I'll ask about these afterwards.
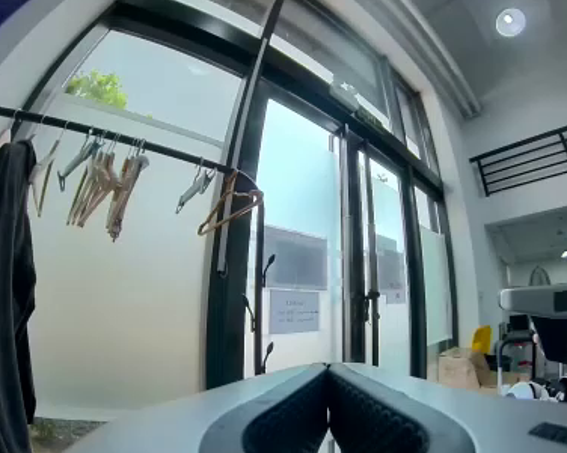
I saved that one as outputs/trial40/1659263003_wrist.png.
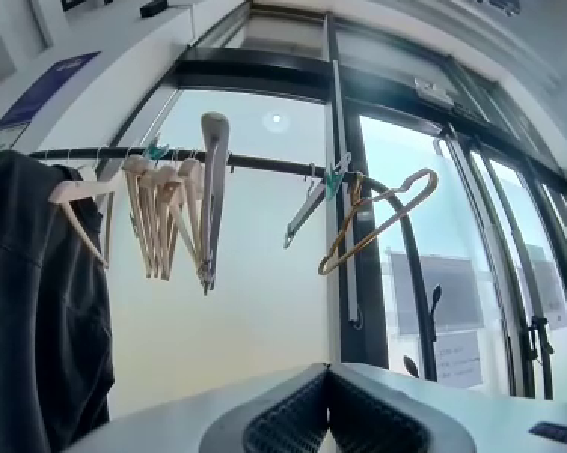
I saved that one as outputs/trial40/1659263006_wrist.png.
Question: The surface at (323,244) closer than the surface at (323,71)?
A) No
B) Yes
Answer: B) Yes

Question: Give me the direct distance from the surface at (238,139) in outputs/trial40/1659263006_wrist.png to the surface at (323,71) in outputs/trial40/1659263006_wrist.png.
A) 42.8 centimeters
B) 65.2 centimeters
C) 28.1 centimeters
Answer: B) 65.2 centimeters

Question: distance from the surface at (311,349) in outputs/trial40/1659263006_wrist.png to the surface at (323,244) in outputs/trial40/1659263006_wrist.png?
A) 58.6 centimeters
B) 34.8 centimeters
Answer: B) 34.8 centimeters

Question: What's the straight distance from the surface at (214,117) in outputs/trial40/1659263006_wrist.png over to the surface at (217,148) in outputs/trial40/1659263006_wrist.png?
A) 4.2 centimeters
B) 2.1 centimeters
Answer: A) 4.2 centimeters

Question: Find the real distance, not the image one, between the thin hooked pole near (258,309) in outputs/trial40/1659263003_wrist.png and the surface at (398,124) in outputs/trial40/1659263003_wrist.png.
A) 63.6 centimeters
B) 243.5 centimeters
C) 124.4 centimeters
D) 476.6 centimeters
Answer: B) 243.5 centimeters

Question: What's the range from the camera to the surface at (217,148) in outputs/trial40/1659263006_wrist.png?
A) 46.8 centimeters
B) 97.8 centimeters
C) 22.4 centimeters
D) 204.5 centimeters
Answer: C) 22.4 centimeters

